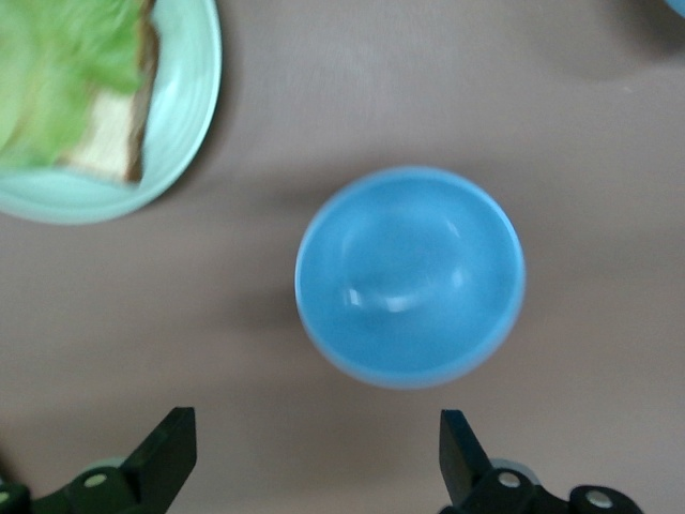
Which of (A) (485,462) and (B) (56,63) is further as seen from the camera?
(B) (56,63)

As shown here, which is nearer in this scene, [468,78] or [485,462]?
[485,462]

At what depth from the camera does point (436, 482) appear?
14.16 inches

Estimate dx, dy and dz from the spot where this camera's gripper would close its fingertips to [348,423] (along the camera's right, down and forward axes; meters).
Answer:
(0.012, 0.070, 0.175)

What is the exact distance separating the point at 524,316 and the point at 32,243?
1.182 ft

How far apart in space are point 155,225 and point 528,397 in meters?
0.31

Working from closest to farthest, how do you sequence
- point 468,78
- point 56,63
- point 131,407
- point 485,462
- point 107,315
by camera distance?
point 485,462 < point 56,63 < point 468,78 < point 107,315 < point 131,407

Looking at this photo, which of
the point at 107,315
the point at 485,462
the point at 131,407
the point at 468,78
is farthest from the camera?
the point at 131,407

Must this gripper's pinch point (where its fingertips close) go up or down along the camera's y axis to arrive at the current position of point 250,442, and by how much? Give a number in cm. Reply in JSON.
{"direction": "down", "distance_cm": 8.9}

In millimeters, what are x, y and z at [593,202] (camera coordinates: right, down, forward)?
(172, -41, 286)

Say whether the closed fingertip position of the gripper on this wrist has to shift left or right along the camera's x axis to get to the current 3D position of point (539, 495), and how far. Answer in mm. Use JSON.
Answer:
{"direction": "right", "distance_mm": 58}

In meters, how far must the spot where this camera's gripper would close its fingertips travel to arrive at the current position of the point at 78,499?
0.09

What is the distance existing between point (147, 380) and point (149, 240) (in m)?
0.12

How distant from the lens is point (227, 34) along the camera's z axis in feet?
0.82

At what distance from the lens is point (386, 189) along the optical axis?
0.24m

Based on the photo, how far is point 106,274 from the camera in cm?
29.7

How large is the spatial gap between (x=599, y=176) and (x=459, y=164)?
3.83 inches

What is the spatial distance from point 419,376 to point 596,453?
0.21 metres

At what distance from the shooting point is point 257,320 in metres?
0.31

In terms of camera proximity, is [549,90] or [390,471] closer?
[549,90]

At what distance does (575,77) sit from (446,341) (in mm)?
188

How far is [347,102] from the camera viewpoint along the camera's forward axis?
0.26m

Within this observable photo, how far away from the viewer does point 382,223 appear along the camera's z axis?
269 millimetres

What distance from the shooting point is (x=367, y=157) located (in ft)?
0.90

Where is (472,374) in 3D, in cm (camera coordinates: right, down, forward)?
(10.0, 8.9, 32.7)

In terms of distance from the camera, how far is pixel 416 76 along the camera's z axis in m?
0.26

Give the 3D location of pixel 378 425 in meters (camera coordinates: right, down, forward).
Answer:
(0.027, 0.135, 0.341)
